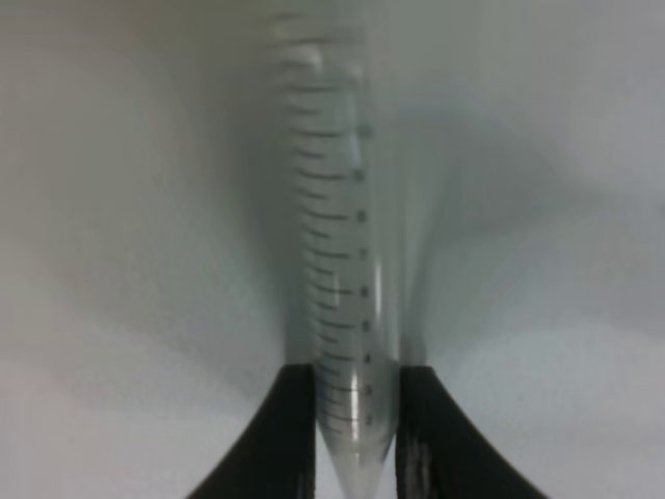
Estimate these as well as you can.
> camera to the tube @ (338, 208) distance pls
Tell me briefly.
Approximately 0.109 metres.
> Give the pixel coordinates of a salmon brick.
I can't spot any salmon brick.
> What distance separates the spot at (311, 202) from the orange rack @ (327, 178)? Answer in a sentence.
I don't see the orange rack anywhere in the frame.
> How far does the spot at (55, 374) lie from the point of view of this shot? Tell me briefly.
Somewhere near 0.134 metres.
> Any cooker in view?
No
